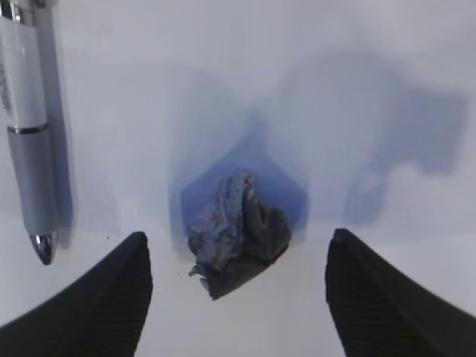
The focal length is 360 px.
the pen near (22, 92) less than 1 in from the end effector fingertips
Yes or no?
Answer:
No
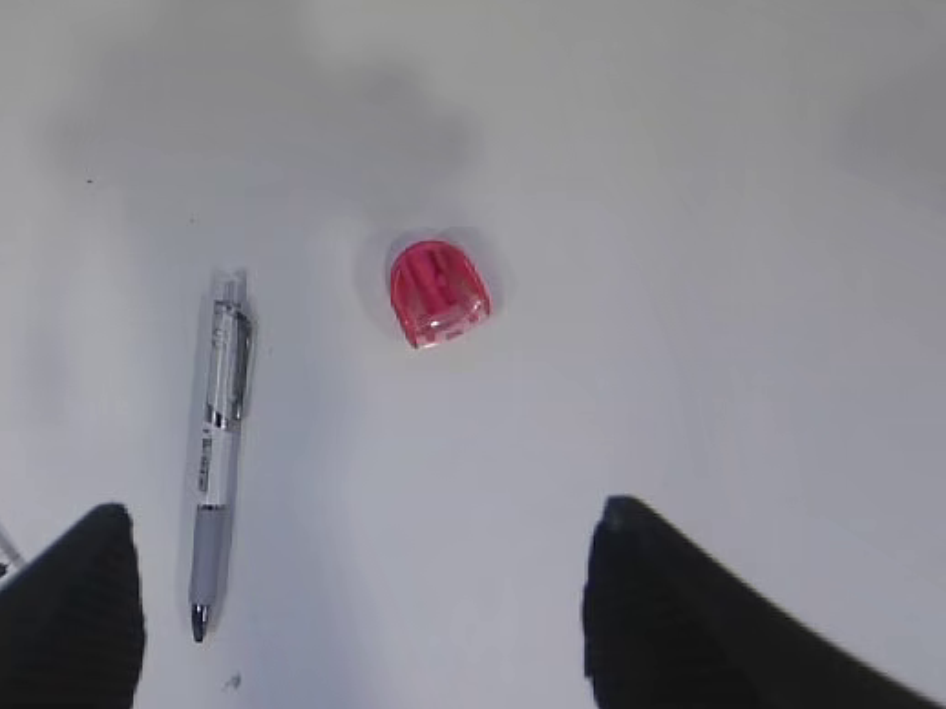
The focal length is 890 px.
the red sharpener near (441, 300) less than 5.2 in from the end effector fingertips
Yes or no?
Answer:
No
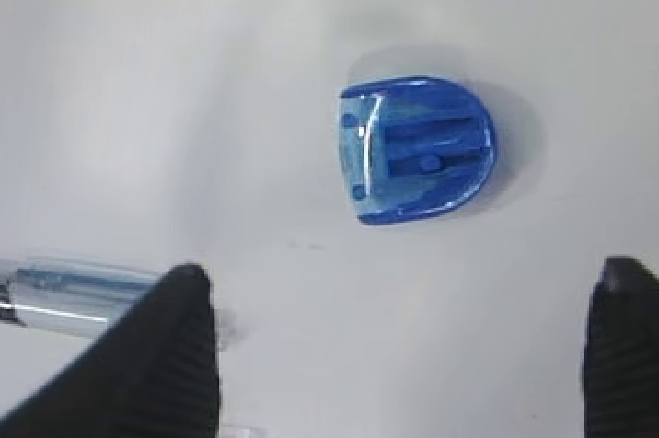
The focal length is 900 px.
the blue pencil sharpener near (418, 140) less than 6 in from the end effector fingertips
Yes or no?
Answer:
Yes
